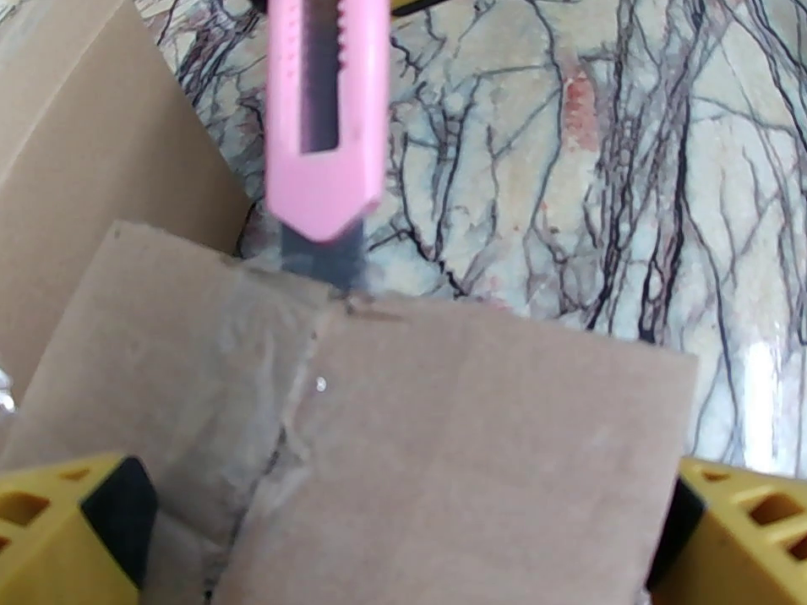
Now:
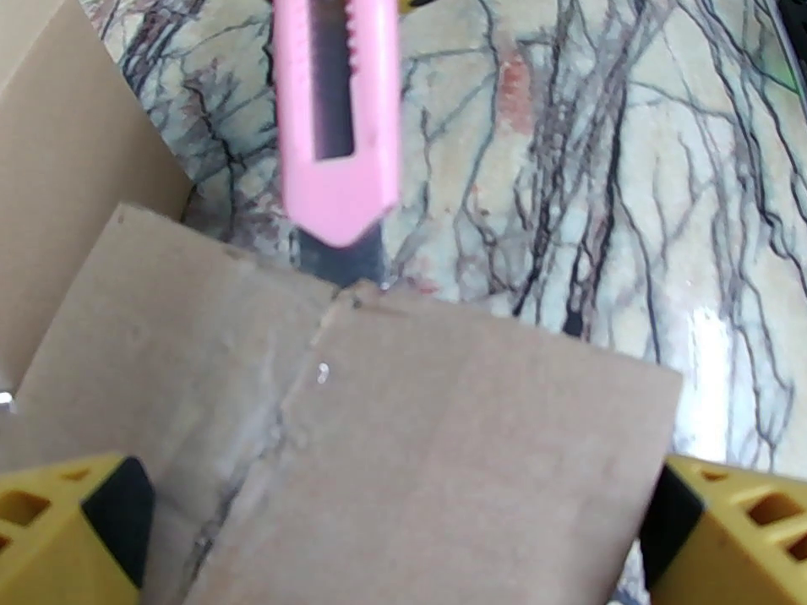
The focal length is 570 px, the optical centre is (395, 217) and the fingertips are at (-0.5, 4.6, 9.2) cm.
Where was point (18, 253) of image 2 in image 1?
[68, 265]
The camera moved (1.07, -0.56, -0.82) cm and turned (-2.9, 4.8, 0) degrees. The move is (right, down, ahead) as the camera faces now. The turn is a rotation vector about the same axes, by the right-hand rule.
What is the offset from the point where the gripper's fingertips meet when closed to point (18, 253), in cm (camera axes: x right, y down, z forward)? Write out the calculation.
Match in image 1: (68, 265)
Lens distortion: too large to triangulate
Estimated depth: about 18.6 cm
Right of the camera: about -15.0 cm
Down from the camera: about 1.4 cm
Offset = (right, down, depth) - fingertips = (-15.0, 1.4, 18.6) - (-0.5, 4.6, 9.2) = (-14.5, -3.2, 9.4) cm
Between the fingers? no
